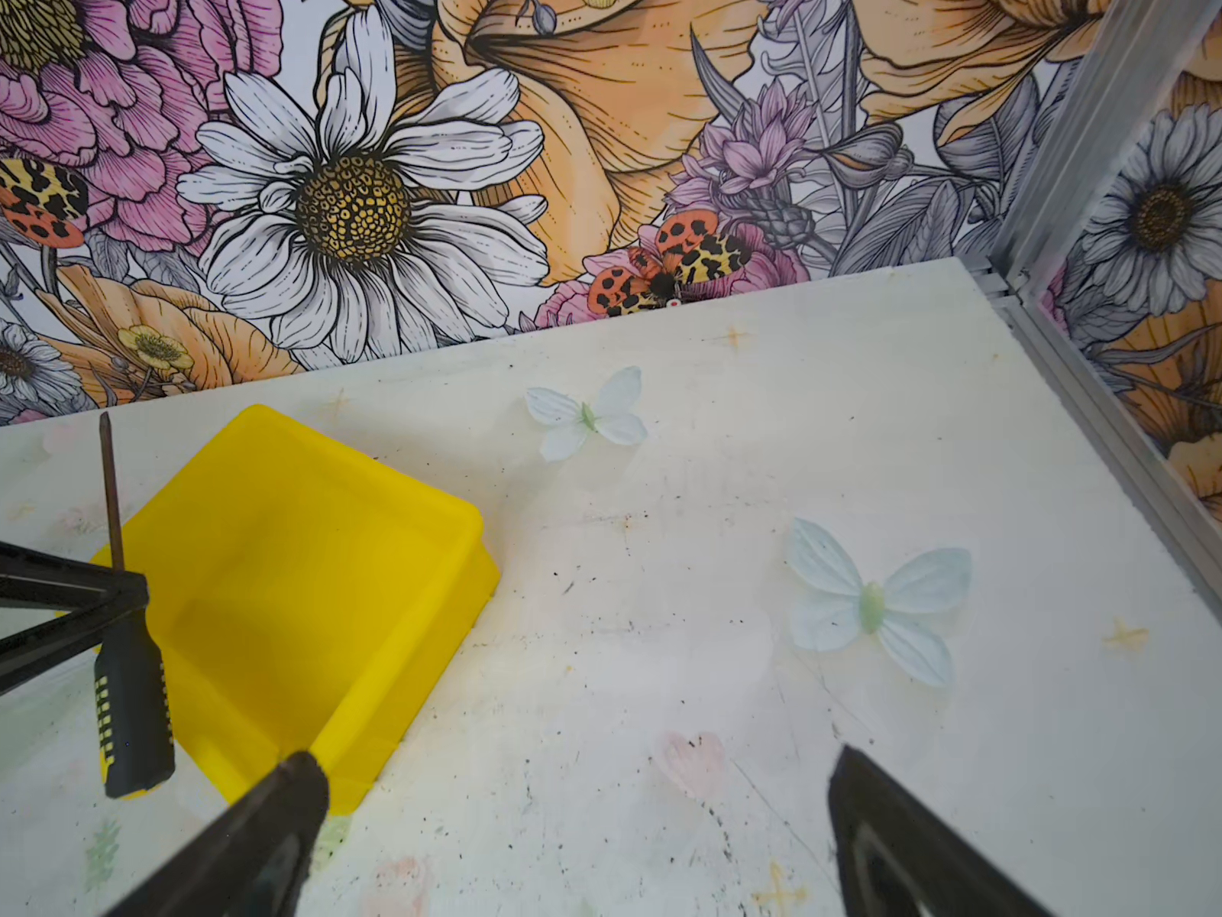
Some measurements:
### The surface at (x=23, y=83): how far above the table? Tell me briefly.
It's 24.8 centimeters up.

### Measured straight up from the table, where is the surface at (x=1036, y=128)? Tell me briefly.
Its height is 7.9 centimeters.

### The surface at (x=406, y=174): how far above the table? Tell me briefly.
It's 14.4 centimeters up.

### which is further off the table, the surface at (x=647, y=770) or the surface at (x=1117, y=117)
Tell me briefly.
The surface at (x=1117, y=117) is higher.

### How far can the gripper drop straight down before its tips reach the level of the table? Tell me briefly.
I'd estimate 21.8 centimeters.

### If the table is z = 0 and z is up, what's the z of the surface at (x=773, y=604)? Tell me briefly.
Its height is 0.0 centimeters.

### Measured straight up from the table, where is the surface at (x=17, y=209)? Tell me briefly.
Its height is 18.1 centimeters.

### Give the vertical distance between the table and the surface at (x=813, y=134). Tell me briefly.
It's 10.9 centimeters up.

